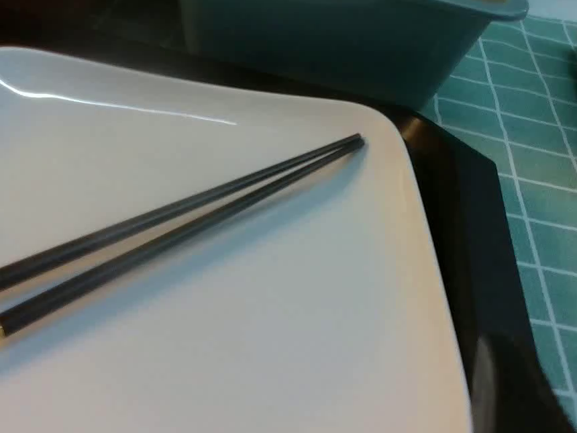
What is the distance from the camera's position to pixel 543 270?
12.65 inches

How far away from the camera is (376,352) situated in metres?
0.25

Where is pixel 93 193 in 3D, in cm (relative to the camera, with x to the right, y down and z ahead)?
(-8.7, -1.0, 28.3)

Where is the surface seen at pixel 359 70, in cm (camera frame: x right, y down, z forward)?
(4.6, -9.5, 39.4)

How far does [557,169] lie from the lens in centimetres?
39.9

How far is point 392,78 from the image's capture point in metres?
0.40

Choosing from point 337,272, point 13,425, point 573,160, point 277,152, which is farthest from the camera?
point 573,160

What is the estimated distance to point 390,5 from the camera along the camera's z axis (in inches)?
13.44

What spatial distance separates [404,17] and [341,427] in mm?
234

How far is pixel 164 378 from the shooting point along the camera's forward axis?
0.22 metres

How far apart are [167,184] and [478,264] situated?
0.493ft

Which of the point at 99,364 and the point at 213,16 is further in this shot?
the point at 213,16

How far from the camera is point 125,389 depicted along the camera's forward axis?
0.22 meters

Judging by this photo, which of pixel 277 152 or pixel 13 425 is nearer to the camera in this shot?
pixel 13 425

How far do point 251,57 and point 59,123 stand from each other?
135 mm

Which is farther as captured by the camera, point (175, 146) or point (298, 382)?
point (175, 146)

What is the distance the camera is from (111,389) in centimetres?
21.7

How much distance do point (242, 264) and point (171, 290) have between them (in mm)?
33

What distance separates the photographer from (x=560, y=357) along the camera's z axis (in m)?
0.28

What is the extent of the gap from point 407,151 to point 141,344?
20.0cm

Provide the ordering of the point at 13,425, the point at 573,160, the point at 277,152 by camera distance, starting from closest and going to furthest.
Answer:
the point at 13,425, the point at 277,152, the point at 573,160

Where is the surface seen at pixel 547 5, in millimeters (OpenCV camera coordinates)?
(272, -222, 620)

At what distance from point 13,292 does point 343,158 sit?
174 mm
